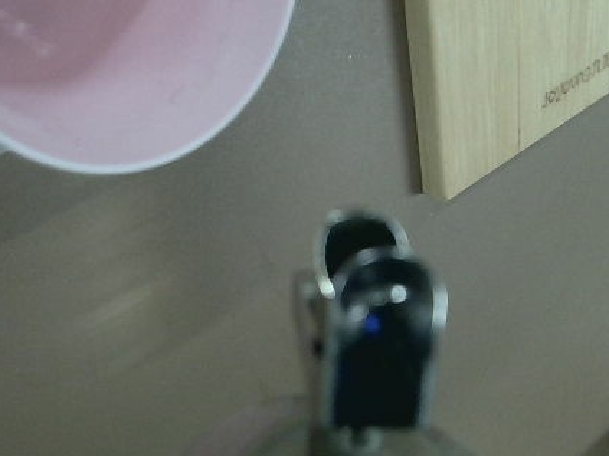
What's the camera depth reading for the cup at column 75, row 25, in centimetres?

17.5 cm

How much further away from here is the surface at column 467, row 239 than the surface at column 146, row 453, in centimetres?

11.4 cm

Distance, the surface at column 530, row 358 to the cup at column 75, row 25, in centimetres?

46.3 cm

